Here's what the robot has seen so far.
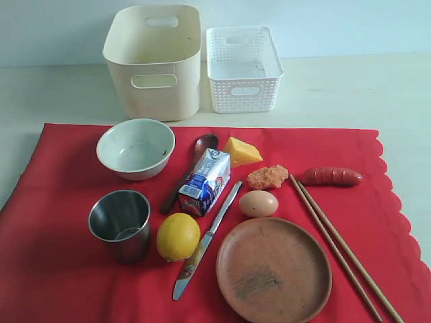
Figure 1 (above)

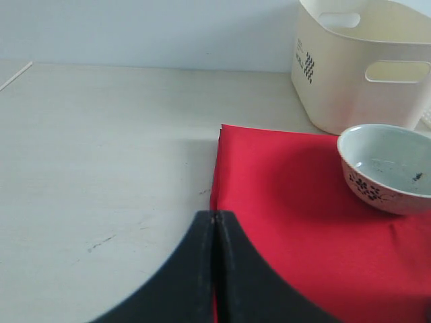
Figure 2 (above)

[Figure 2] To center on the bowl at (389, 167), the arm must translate right.
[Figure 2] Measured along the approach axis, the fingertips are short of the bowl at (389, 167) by 0.241 m.
